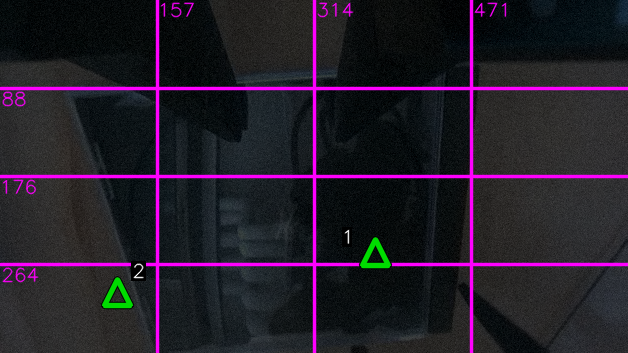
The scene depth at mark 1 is 5.5 inches.
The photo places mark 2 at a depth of 5.6 inches.
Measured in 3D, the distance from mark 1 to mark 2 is 4.6 inches.
